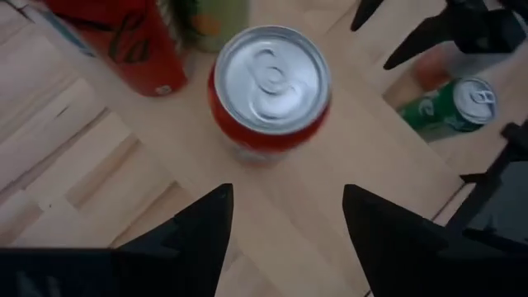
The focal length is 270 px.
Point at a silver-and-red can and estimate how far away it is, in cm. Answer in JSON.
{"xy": [268, 83], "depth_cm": 12.3}
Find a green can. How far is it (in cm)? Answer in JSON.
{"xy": [455, 110], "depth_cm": 29.2}
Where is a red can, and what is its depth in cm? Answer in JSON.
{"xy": [120, 25], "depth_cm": 13.8}
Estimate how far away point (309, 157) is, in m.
0.241
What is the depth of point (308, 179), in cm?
23.8
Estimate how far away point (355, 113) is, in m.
0.252
